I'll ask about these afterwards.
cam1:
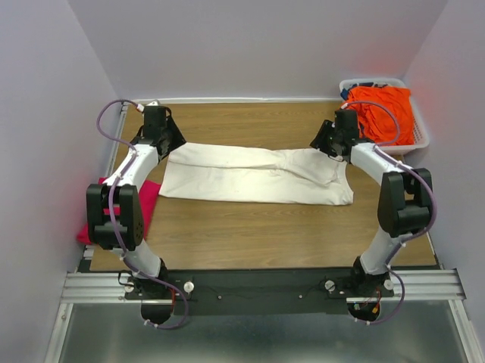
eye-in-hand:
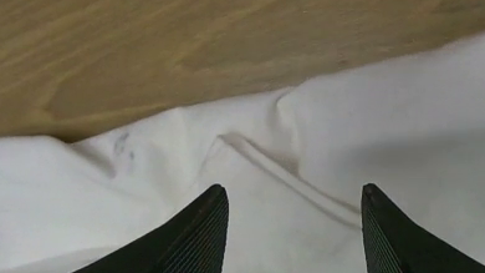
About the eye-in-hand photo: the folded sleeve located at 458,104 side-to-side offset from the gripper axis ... 0.067 metres right
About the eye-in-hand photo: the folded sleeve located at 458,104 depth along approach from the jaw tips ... 0.058 metres
